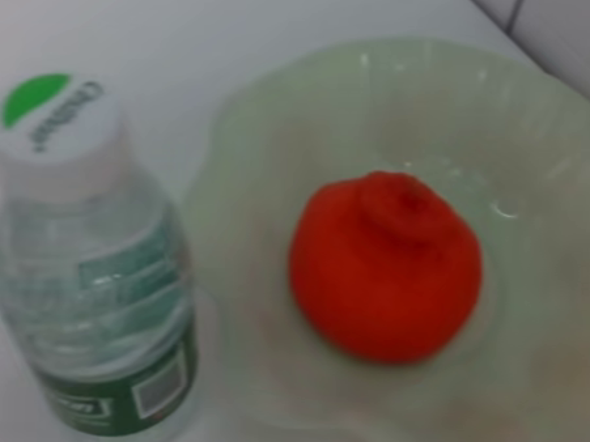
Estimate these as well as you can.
the spot at pixel column 310, row 408 distance from viewpoint (inches): 13.0
foreground pick, the spot at pixel column 331, row 38 vs the spot at pixel column 564, row 132: spot at pixel column 564, row 132
straight-line distance the spot at pixel column 331, row 38 to the spot at pixel column 232, row 338 (inches): 8.1
larger camera distance the spot at pixel column 284, row 59 or the spot at pixel column 37, row 143: spot at pixel column 284, row 59
depth at the spot at pixel column 232, row 338 (inches): 13.7
the spot at pixel column 578, row 332 camera distance (inches): 13.6
est. distance the spot at pixel column 310, row 408 to the spot at pixel column 284, row 59 (inches): 8.4
